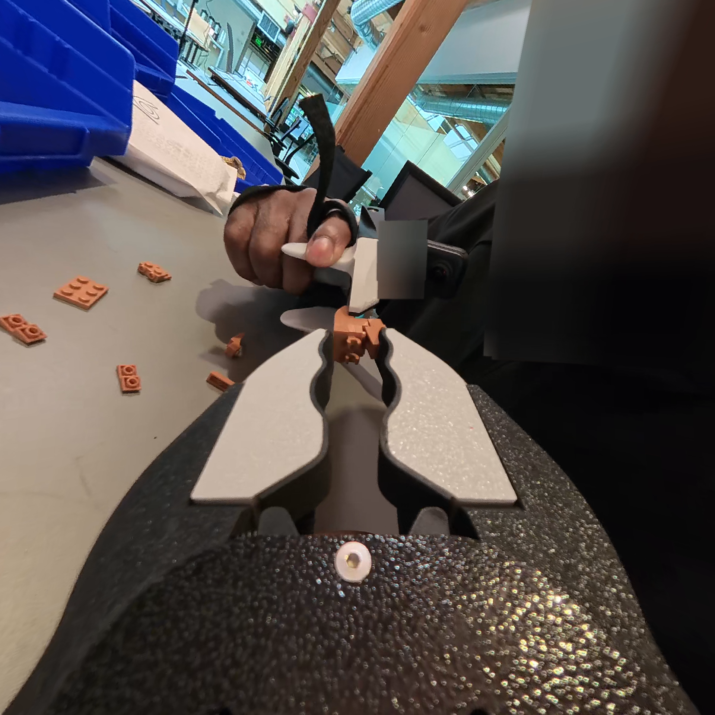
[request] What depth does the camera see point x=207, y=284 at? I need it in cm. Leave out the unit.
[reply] 27.1
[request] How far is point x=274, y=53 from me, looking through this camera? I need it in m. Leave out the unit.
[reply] 4.819
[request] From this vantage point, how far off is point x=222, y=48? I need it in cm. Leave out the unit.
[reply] 447.4
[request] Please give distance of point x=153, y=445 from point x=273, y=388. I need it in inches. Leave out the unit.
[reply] 3.8
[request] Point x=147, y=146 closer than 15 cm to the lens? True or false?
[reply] false
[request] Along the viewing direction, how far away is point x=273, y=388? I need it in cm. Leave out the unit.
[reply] 9.1
